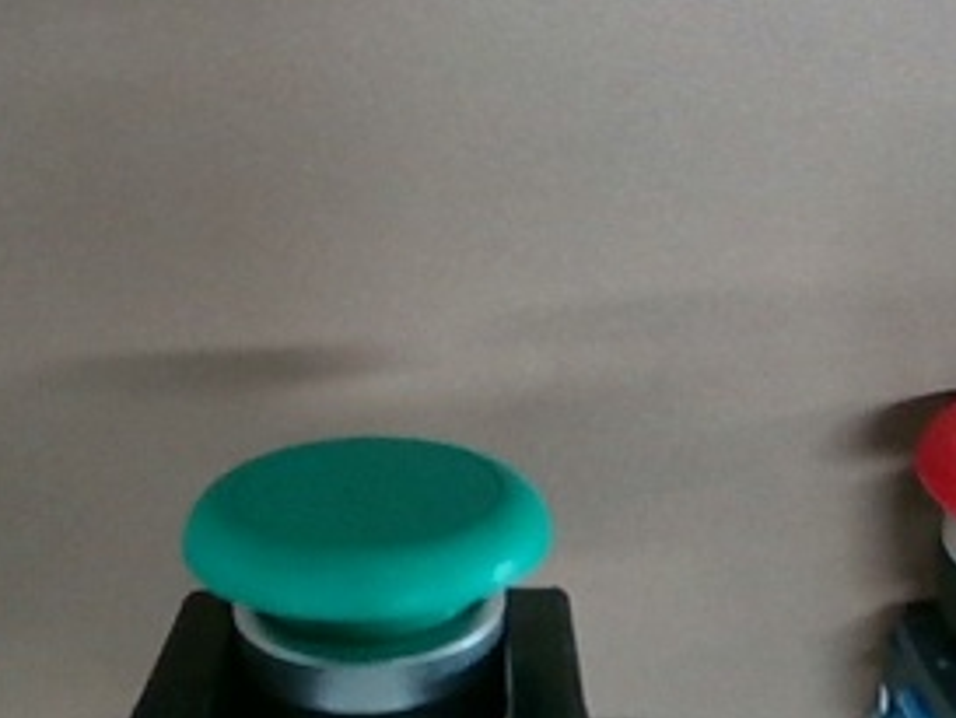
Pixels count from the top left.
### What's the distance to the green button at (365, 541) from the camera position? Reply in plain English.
The green button at (365, 541) is at a depth of 13.3 centimeters.

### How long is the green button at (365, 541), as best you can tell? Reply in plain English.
Judging from the image, the green button at (365, 541) is about 3.7 centimeters long.

